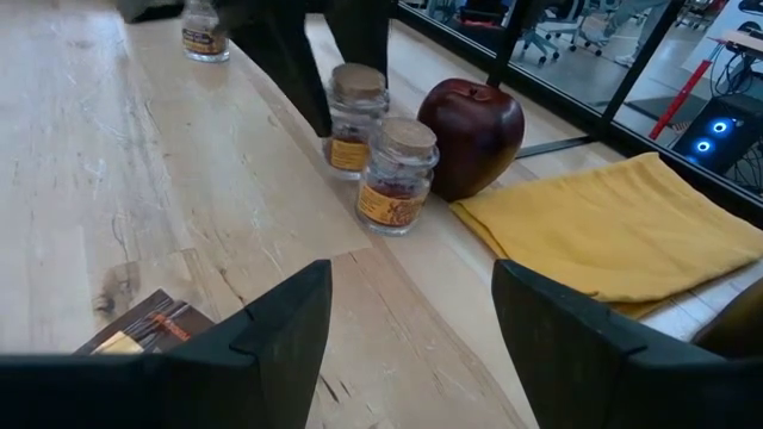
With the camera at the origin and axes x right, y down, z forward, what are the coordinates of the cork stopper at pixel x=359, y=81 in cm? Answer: [-1.2, -7.3, 21.6]
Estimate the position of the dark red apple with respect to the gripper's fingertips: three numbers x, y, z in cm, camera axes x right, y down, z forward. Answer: [4.2, -7.5, 11.4]
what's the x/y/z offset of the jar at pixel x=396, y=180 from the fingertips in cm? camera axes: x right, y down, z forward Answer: [-0.2, -3.5, 9.7]
